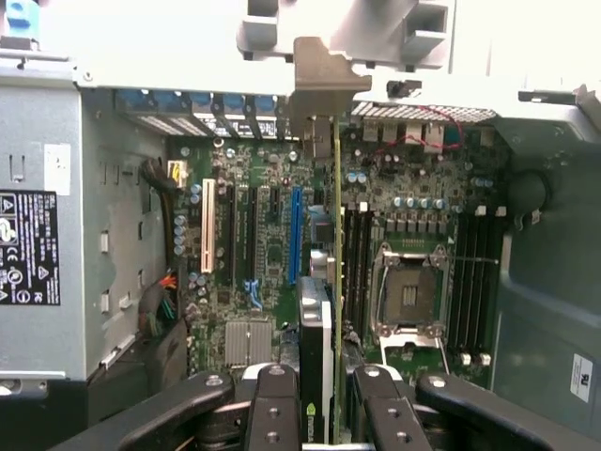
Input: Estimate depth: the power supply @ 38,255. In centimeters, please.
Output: around 20.2 cm
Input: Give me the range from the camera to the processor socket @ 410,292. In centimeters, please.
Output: around 36.7 cm
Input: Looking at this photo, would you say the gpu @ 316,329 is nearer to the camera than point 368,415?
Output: no
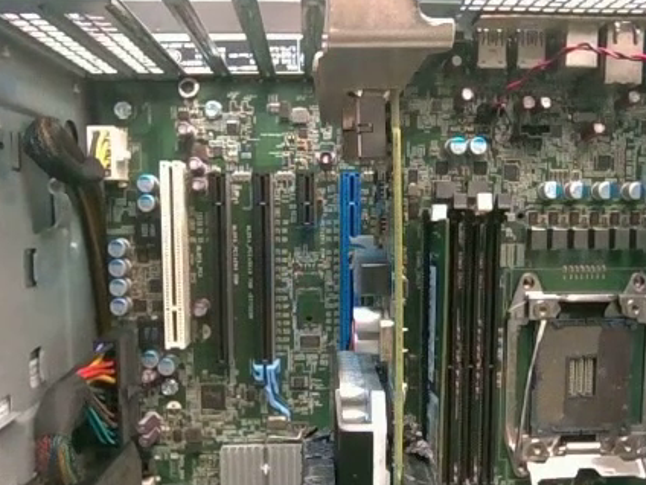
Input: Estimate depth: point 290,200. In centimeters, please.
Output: around 28.8 cm
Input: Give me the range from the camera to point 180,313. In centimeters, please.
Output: around 27.7 cm
